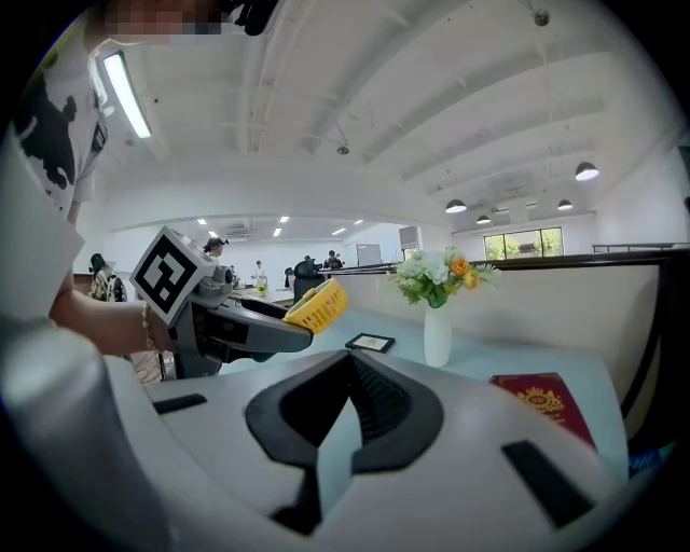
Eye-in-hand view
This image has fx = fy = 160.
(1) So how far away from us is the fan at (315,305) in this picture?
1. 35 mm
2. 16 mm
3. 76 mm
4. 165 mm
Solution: 4.
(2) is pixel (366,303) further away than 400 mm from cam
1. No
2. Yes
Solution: 2.
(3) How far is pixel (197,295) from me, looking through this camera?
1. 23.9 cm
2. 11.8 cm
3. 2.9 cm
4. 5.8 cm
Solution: 2.
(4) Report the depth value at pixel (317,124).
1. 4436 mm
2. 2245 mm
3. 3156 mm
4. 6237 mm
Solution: 2.
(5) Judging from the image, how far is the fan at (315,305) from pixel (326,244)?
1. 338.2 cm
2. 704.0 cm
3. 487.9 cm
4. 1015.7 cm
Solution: 3.
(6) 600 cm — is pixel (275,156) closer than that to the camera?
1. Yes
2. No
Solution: 1.
